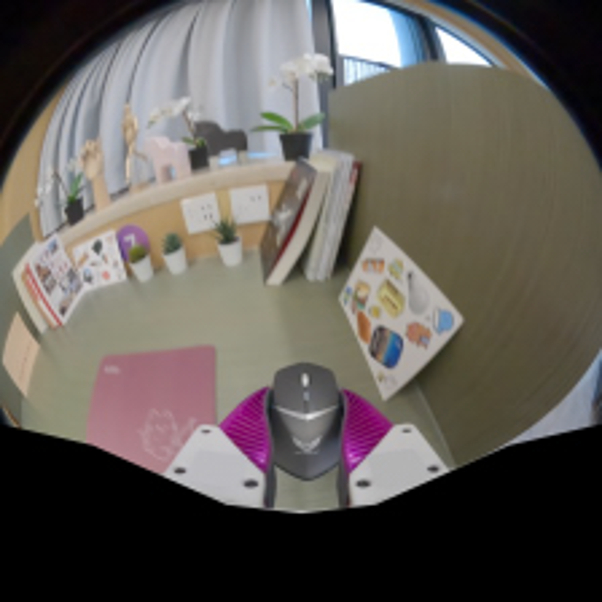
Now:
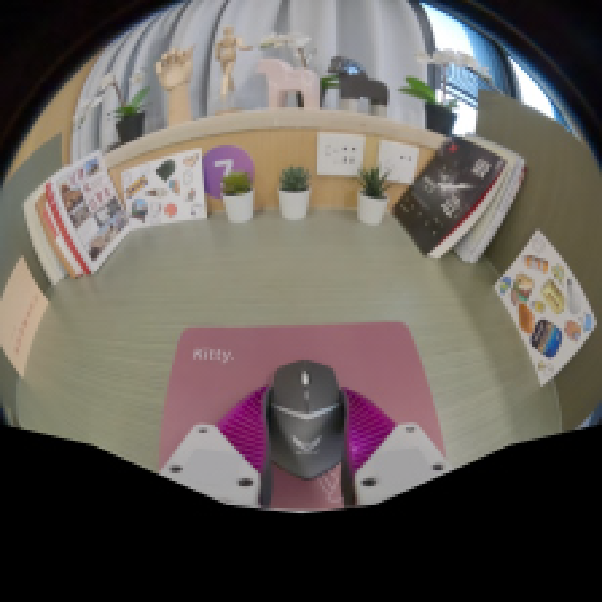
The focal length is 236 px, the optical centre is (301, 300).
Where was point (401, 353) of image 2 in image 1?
[202, 366]
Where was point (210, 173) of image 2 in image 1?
[123, 246]
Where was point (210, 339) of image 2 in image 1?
[112, 361]
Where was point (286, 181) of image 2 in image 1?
[164, 246]
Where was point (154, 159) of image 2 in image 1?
[89, 239]
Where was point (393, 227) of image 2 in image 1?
[253, 263]
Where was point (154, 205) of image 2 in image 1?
[96, 272]
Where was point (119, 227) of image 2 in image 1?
[76, 290]
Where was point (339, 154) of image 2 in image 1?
[200, 213]
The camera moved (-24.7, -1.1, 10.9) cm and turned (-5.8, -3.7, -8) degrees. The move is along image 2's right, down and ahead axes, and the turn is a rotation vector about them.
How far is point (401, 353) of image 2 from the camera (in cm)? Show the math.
Match in image 1: (202, 366)
Lens distortion: too large to triangulate
Depth ≈ 23.3 cm
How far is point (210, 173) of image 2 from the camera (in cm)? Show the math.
Match in image 1: (123, 246)
Lens distortion: too large to triangulate
Depth ≈ 39.3 cm
